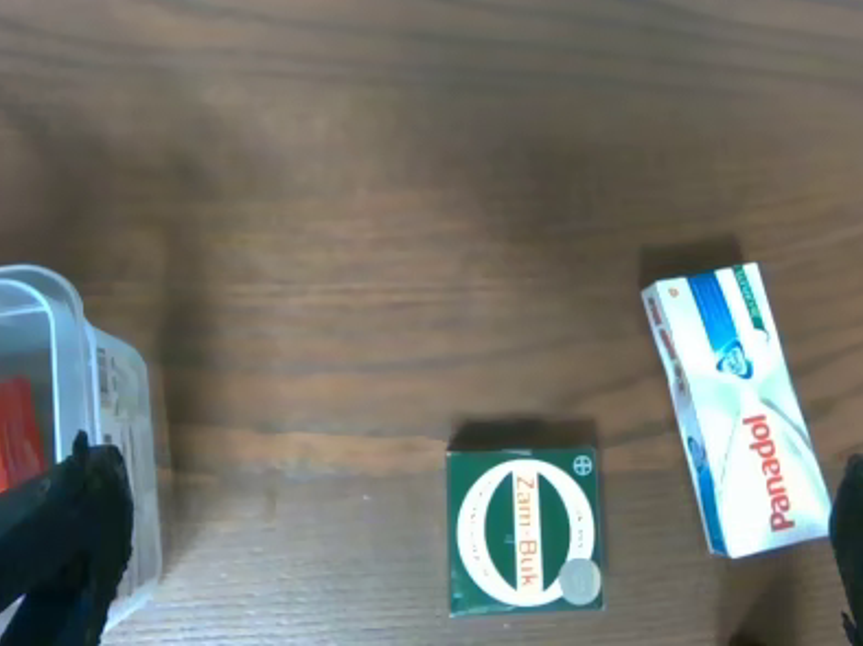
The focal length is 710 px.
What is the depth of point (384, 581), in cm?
30.0
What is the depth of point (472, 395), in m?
0.33
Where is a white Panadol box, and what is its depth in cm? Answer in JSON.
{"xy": [732, 408], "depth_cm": 30.3}
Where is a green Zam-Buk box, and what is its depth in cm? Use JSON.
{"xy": [528, 531], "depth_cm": 28.6}
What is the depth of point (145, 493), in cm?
27.7
